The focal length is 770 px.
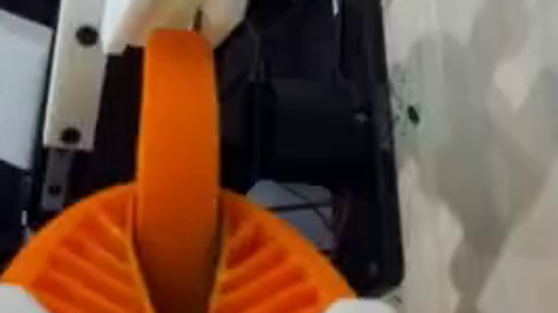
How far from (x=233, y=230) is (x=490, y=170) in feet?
0.673

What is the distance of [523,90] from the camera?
1.128 ft

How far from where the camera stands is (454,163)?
38.9 cm

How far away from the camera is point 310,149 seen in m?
0.440

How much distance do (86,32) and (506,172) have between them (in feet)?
0.631

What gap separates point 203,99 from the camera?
0.627 feet

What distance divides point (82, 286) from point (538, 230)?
0.214 m

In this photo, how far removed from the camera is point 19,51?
0.280 meters

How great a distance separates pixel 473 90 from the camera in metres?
0.382

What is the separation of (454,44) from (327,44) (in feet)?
0.486

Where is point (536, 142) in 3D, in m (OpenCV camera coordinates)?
(0.103, -0.005, 0.331)

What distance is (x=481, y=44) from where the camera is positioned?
381mm

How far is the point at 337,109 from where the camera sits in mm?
450

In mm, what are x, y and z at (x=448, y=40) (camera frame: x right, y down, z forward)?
(85, -59, 412)

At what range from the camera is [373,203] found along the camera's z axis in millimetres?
442

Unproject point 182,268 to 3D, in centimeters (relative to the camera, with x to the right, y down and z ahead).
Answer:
(-2.3, 2.7, 18.1)

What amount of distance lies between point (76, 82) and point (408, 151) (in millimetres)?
226
